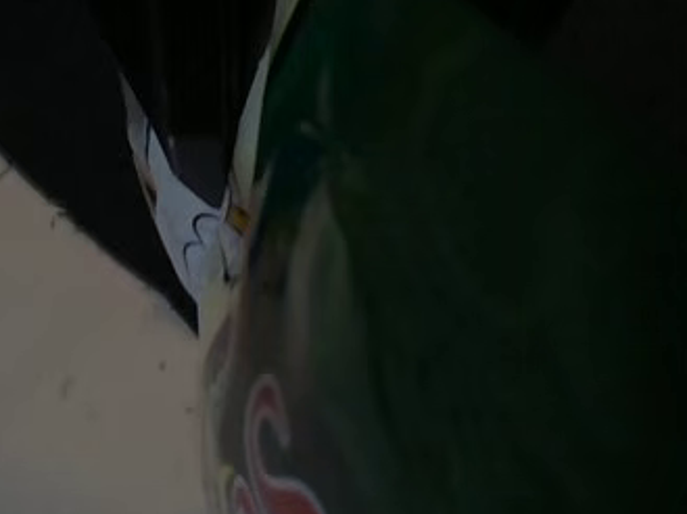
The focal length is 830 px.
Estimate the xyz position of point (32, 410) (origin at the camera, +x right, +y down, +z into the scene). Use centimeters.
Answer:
(-18.7, 9.2, 47.8)

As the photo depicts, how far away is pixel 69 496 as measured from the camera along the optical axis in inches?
18.20

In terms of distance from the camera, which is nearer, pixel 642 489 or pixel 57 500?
pixel 642 489

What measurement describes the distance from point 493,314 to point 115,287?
1.528ft

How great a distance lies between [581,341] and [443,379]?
0.011 metres

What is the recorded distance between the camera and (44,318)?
498 mm

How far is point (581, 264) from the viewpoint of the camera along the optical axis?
0.222 ft

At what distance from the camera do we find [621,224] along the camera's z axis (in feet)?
0.225

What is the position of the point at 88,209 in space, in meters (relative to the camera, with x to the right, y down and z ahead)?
(-0.164, -0.031, 0.522)

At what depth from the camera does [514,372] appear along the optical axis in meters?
0.066

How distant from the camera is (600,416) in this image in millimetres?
63

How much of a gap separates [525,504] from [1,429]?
1.548 feet

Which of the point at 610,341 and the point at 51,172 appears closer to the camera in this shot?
the point at 610,341

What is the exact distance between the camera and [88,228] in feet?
1.699

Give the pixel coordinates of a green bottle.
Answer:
[443,400]

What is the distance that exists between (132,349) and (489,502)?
0.453 m

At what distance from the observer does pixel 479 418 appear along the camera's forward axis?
0.218 ft
